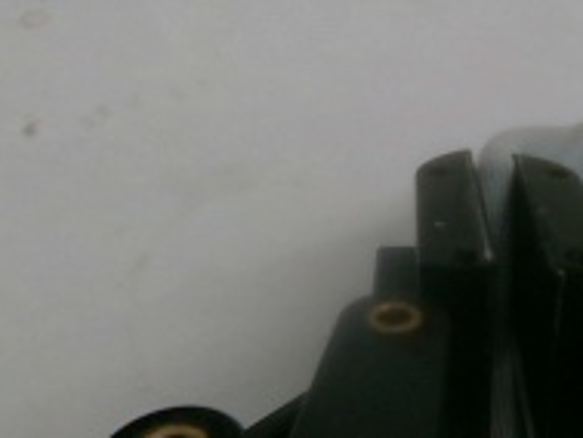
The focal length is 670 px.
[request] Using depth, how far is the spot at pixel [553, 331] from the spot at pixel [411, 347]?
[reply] 18 mm
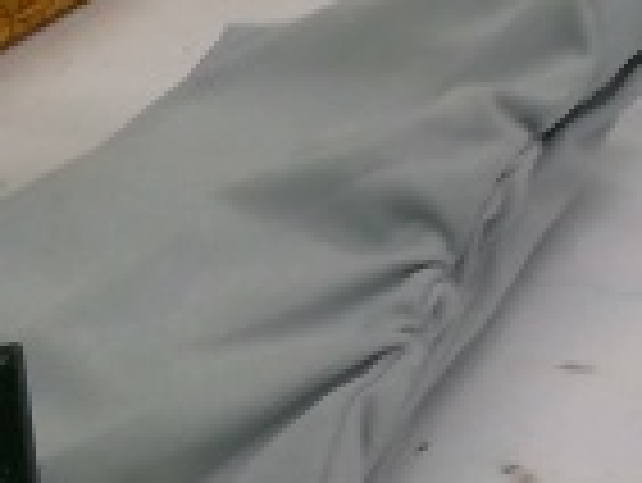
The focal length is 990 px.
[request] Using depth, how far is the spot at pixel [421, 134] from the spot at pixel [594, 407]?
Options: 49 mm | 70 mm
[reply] 70 mm
